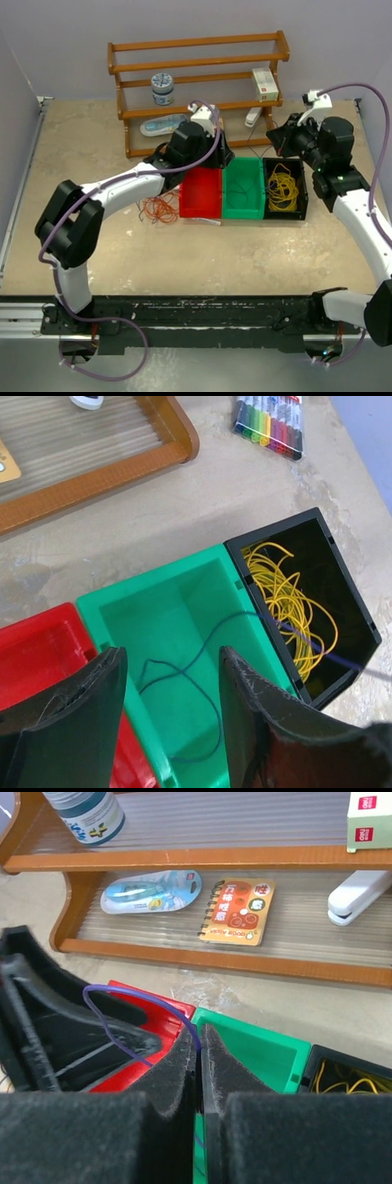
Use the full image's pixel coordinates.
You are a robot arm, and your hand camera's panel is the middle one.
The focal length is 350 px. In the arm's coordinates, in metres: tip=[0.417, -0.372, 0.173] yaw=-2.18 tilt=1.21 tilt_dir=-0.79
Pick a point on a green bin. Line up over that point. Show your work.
Green bin: pixel (166, 608)
Where the gripper would land: (95, 683)
Offset right in the image ≈ 0.056 m
Offset up in the image ≈ 0.068 m
Image right, in the arm's axes = (cos(yaw), sin(yaw)) = (cos(-2.18), sin(-2.18)) = (-0.572, -0.820)
Image up, in the arm's axes = (-sin(yaw), cos(yaw)) = (0.820, -0.572)
Move = offset right * image right + offset up * image up = 0.056 * (-0.572, -0.820) + 0.068 * (0.820, -0.572) = (0.024, -0.085) m
New position = tip + move = (0.417, -0.372) + (0.024, -0.085) = (0.441, -0.457) m
Length of the move = sqrt(0.024^2 + (-0.085)^2) = 0.088 m
Lined up already (within 0.02 m)? 0.088 >= 0.02, so no
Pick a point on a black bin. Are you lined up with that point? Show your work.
Black bin: pixel (360, 617)
Where the gripper would land: (95, 683)
Offset right in the image ≈ 0.225 m
Offset up in the image ≈ 0.063 m
Image right, in the arm's axes = (cos(yaw), sin(yaw)) = (cos(-2.18), sin(-2.18)) = (-0.572, -0.820)
Image up, in the arm's axes = (-sin(yaw), cos(yaw)) = (0.820, -0.572)
Move = offset right * image right + offset up * image up = 0.225 * (-0.572, -0.820) + 0.063 * (0.820, -0.572) = (-0.077, -0.221) m
New position = tip + move = (0.417, -0.372) + (-0.077, -0.221) = (0.340, -0.593) m
Length of the move = sqrt((-0.077)^2 + (-0.221)^2) = 0.234 m
Lined up (within 0.02 m)? 0.234 >= 0.02, so no
